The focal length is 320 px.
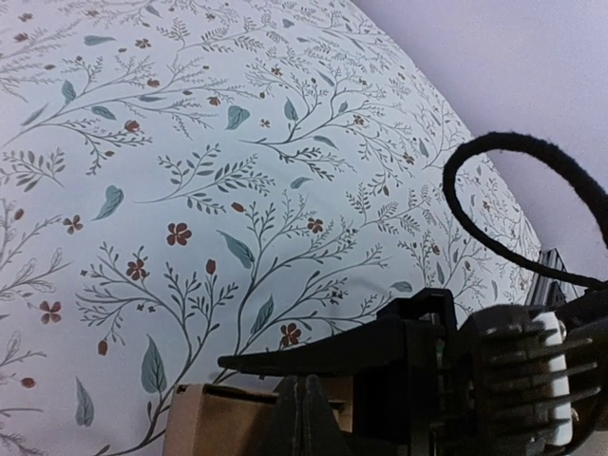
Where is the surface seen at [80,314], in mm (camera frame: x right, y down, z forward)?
(-121, 50, 145)

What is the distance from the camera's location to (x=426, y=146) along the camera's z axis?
0.403 meters

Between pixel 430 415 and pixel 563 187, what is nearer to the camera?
pixel 430 415

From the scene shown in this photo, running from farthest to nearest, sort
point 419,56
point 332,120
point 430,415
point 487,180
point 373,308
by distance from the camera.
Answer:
1. point 419,56
2. point 487,180
3. point 332,120
4. point 373,308
5. point 430,415

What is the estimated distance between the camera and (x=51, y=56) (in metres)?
0.198

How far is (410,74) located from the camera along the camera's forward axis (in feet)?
1.669

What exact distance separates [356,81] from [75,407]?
43.7 centimetres

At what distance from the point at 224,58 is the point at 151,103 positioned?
10.5cm

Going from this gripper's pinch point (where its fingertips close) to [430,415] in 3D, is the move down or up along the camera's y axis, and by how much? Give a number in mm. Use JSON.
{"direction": "down", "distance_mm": 22}

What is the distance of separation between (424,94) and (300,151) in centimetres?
33.6

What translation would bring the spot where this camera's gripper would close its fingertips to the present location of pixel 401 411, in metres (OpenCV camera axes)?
(0.039, 0.021, 0.015)

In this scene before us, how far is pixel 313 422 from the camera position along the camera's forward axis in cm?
6.9

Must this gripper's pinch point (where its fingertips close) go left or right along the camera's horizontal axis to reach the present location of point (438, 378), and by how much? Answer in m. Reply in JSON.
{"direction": "right", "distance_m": 0.055}

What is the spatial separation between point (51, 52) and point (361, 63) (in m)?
0.395

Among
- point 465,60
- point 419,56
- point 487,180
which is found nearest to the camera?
point 487,180

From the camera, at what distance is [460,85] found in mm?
552

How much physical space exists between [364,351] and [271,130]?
0.211 metres

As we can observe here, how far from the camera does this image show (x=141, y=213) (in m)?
0.189

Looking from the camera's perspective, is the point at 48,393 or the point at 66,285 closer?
the point at 48,393

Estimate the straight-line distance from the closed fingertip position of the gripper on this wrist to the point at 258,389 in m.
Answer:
0.099

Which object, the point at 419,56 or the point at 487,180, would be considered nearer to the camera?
the point at 487,180

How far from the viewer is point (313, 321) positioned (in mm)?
213

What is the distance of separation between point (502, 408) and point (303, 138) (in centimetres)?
27.3

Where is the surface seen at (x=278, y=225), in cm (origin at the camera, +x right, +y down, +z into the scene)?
(-1.6, 0.2, 23.5)

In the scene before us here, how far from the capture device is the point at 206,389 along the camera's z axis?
11.8cm

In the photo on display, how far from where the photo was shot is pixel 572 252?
1.649 ft

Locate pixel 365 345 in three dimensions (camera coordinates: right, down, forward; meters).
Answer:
(0.025, 0.048, 0.121)
